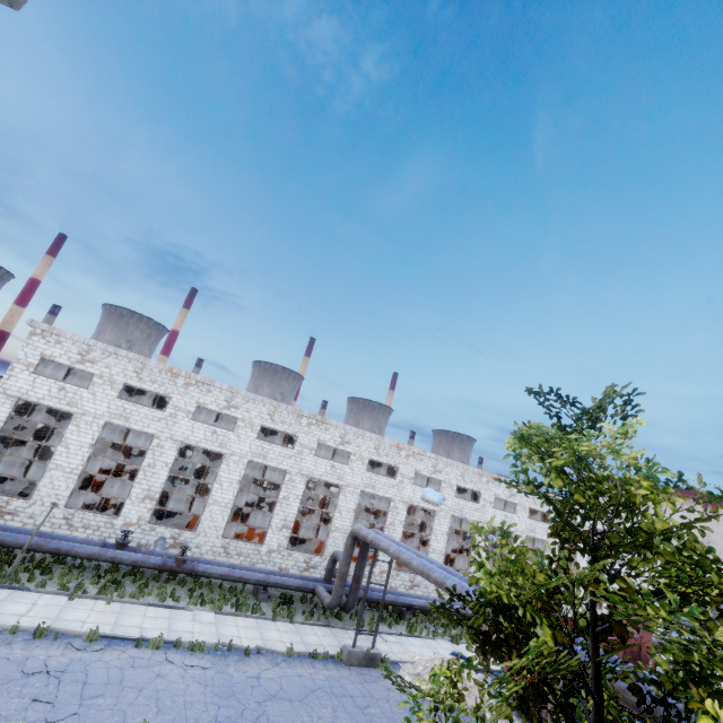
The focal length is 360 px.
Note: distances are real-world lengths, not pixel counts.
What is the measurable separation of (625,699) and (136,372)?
2629 cm

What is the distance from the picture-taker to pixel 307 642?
56.0ft

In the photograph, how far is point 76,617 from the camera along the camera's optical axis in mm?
13930

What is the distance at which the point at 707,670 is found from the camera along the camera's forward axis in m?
4.20

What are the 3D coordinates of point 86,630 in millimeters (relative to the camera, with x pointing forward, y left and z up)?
(12789, 9732, -9532)

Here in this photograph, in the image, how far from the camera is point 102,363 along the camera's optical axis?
74.3 feet

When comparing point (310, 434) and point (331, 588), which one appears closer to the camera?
point (331, 588)

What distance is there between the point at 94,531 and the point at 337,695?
16.7 m

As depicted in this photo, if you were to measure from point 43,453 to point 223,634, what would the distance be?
84.0ft

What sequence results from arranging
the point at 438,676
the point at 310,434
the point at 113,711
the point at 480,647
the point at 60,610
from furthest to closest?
the point at 310,434 > the point at 60,610 > the point at 113,711 > the point at 438,676 > the point at 480,647

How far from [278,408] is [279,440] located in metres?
3.45

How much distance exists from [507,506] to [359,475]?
1357 inches

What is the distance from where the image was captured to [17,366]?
2092 centimetres

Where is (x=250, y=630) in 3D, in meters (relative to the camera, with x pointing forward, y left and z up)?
(16.62, 5.12, -12.39)

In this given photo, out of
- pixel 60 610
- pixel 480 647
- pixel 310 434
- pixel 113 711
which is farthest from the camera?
pixel 310 434

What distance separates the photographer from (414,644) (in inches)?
797

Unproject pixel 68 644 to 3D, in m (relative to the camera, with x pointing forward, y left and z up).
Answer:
(12.28, 9.96, -9.61)

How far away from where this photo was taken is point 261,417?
26.1m

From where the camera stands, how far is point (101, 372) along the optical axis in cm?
2256

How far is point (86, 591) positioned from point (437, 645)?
1840cm

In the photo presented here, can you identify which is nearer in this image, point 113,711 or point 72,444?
point 113,711

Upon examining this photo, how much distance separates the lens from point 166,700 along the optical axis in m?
11.0

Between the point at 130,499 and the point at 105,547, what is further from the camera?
the point at 130,499
